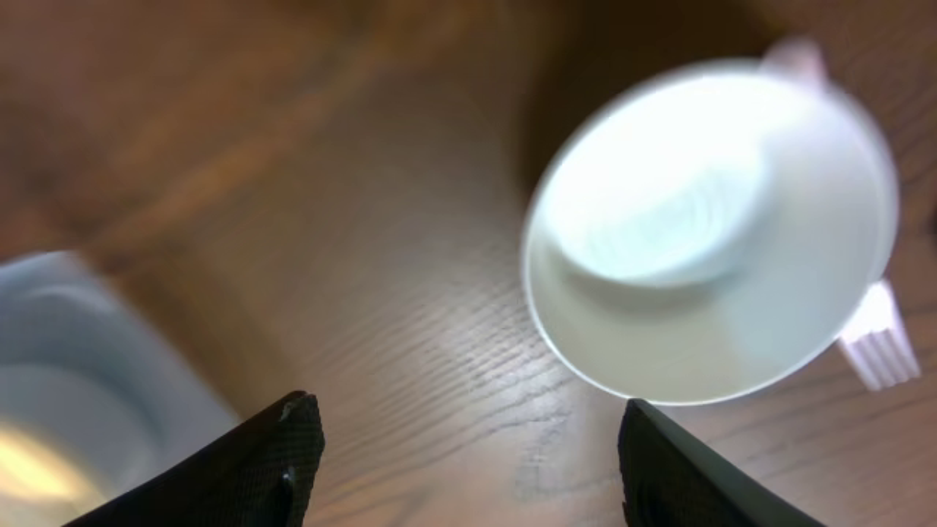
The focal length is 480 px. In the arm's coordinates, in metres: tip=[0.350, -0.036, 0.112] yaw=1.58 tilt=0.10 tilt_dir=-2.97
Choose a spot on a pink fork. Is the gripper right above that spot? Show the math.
Pink fork: pixel (873, 337)
Spot straight below the gripper: (470, 249)
Error right in the image ≈ 0.191 m
Error up in the image ≈ -0.041 m
Image right, in the arm's axes = (cos(yaw), sin(yaw)) = (cos(1.58), sin(1.58)) = (-0.009, 1.000)
Image up, in the arm's axes = (-sin(yaw), cos(yaw)) = (-1.000, -0.009)
Move = error right · image right + error up · image up = 0.191 · (-0.009, 1.000) + (-0.041) · (-1.000, -0.009) = (0.039, 0.191) m
New position = tip + move = (0.350, -0.036) + (0.039, 0.191) = (0.389, 0.155) m
Length of the move = √(0.039² + 0.191²) = 0.195 m
Lined up (within 0.02 m)? 0.195 ≥ 0.02, so no
